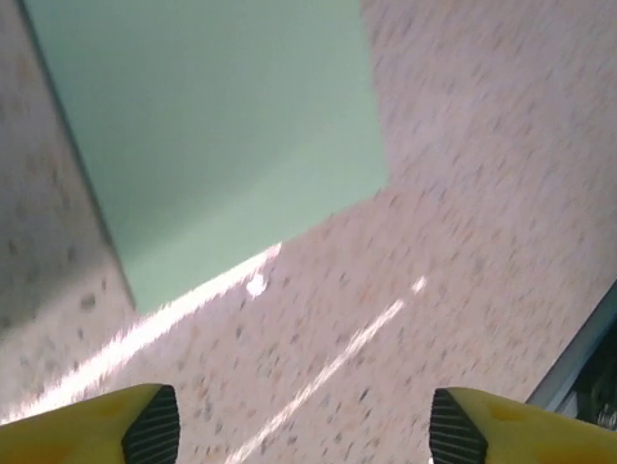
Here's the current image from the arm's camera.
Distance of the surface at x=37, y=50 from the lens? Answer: 10.2 centimeters.
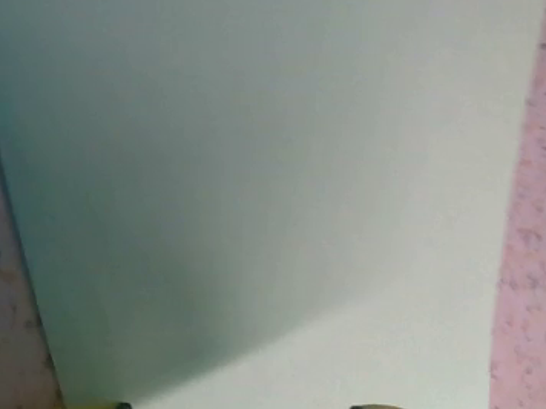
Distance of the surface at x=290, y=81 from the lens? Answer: 10.7 centimeters.
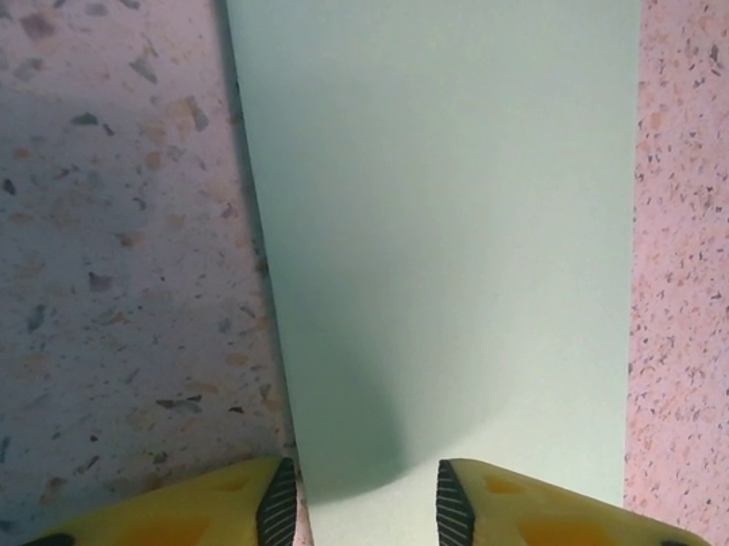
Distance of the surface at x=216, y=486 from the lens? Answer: 7.5 centimeters.
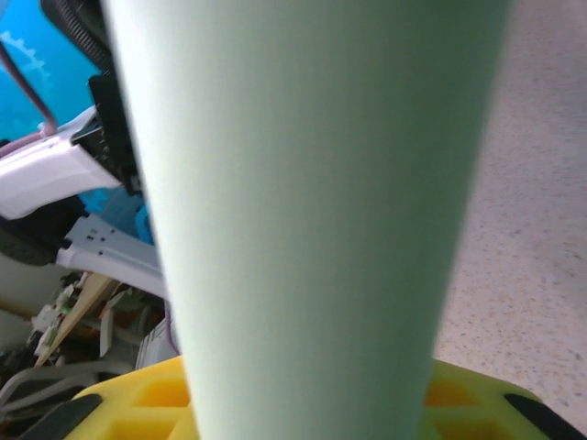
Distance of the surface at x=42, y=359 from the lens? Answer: 209.1 centimeters.
